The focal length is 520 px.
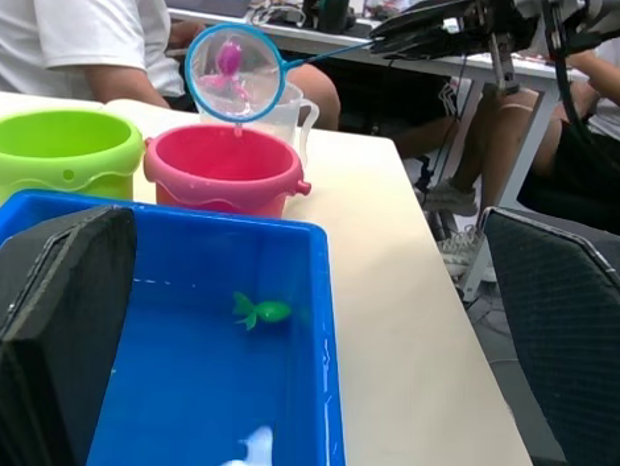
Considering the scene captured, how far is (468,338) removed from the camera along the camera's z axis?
1.257 ft

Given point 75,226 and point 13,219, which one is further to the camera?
point 13,219

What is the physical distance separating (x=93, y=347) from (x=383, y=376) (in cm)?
28.0

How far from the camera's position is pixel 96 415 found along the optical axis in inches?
2.91

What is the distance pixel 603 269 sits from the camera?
0.227ft

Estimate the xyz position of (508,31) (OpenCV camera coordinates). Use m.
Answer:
(0.138, -0.140, 0.371)

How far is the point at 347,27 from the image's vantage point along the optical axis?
131.9 cm

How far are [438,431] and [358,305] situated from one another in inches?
4.59

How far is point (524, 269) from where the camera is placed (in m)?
0.088

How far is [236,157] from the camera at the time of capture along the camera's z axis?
42.9 cm

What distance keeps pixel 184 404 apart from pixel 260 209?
0.452 ft

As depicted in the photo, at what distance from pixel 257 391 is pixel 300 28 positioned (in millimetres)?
1141

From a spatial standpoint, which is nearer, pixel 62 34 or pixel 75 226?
pixel 75 226

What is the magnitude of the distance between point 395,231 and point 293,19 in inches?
39.16

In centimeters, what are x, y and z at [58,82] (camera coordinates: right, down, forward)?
(-45.1, -27.1, 90.3)

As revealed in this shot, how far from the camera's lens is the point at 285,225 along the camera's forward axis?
32.2 cm

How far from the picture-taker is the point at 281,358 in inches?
12.34

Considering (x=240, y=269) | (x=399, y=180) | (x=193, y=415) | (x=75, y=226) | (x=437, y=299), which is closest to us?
(x=75, y=226)

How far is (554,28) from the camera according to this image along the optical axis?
0.353 metres

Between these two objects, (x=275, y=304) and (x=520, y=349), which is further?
(x=275, y=304)

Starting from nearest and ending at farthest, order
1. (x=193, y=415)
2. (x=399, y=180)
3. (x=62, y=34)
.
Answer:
(x=193, y=415) < (x=399, y=180) < (x=62, y=34)

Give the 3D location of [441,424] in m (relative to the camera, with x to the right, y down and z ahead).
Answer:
(0.077, 0.113, 0.306)

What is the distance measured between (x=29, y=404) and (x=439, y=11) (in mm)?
380
